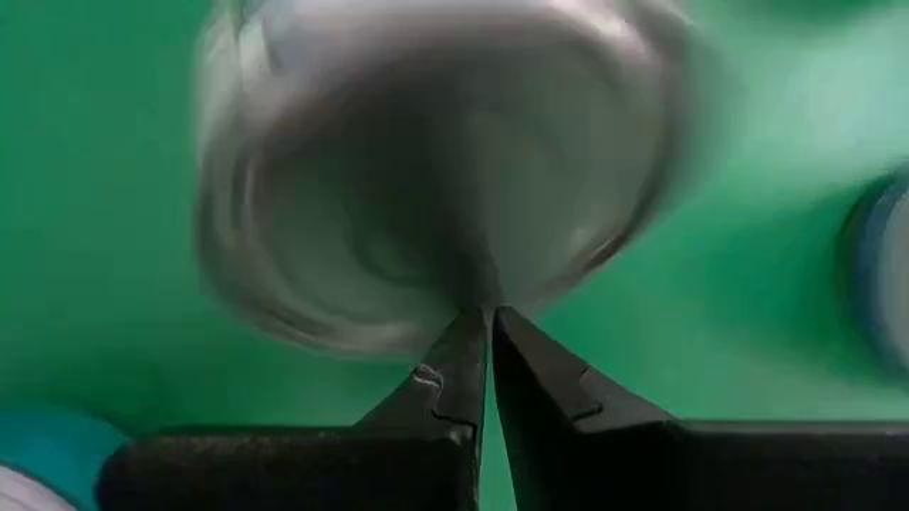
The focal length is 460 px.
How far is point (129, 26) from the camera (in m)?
0.122
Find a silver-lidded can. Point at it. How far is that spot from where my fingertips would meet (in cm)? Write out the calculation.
Where the fingertips would meet: pixel (493, 325), depth ≈ 10.9 cm
Silver-lidded can: pixel (441, 134), depth ≈ 12.6 cm
Ahead = object depth - fingertip depth = 12.6 - 10.9 = 1.7 cm
Right of the fingertips ≈ -1.3 cm
Down from the fingertips ≈ -5.0 cm
Total distance = sqrt(ahead^2 + right^2 + down^2) = sqrt(1.7^2 + (-1.3)^2 + (-5.0)^2) = 5.4 cm
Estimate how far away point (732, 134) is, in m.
0.148
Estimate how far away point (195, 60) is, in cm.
12.4
